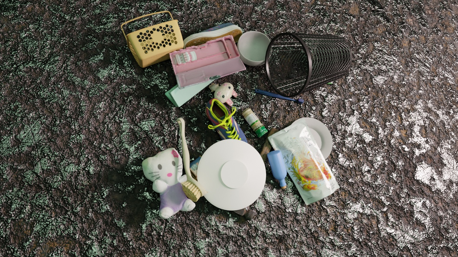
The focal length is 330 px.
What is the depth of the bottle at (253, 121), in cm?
116.2
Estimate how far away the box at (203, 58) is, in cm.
111.3
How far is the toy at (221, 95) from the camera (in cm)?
117.6
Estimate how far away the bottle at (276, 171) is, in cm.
111.1
